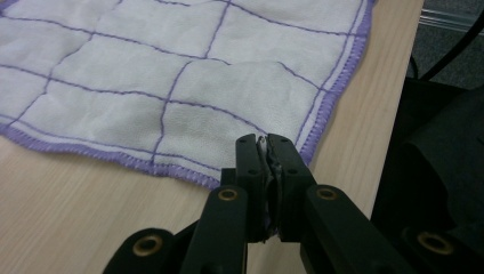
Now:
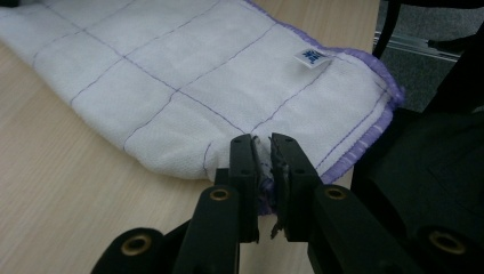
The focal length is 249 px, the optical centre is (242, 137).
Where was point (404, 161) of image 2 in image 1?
[451, 128]
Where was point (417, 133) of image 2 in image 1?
[468, 101]
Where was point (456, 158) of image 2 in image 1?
out of view
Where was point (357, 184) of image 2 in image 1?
[397, 149]
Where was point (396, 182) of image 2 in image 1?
[440, 148]
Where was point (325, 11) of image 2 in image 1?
out of view
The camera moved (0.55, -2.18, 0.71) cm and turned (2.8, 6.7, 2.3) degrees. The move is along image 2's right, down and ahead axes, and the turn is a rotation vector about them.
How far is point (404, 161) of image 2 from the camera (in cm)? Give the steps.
Match in image 1: (451, 128)
Lens distortion: small
With the camera's turn undone = (451, 128) rotated by (-2.8, -6.7, -2.3) degrees = (405, 133)
Parallax in y = 133 - 161 = -28 px
Pixels from centre = 133 - 137 = -4 px
Depth = (focal length × move down - pixels from centre × move ahead) / parallax = (249 × (-2.18) - (-4) × 0.71) / (-28) = (-542.82 - (-2.84)) / (-28) = -539.98 / (-28) = 19.3 cm
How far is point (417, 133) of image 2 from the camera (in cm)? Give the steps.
Match in image 1: (468, 101)
Lens distortion: small
With the camera's turn undone = (468, 101) rotated by (-2.8, -6.7, -2.3) degrees = (417, 108)
Parallax in y = 108 - 133 = -25 px
Pixels from centre = 108 - 137 = -29 px
Depth = (focal length × move down - pixels from centre × move ahead) / parallax = (249 × (-2.18) - (-29) × 0.71) / (-25) = (-542.82 - (-20.59)) / (-25) = -522.23 / (-25) = 20.9 cm
